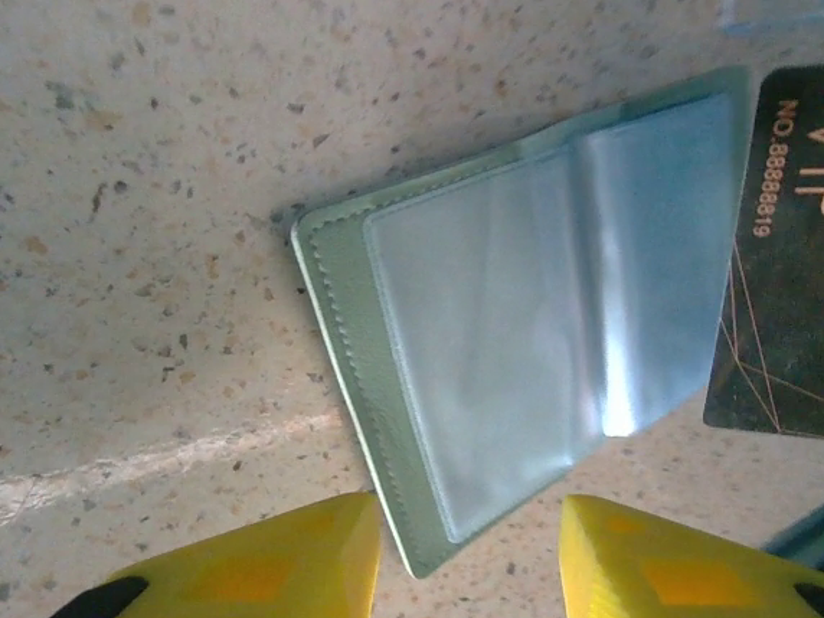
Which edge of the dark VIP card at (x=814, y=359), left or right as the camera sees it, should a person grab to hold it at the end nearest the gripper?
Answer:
left
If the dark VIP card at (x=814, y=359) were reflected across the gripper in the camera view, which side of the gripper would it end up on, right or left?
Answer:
left
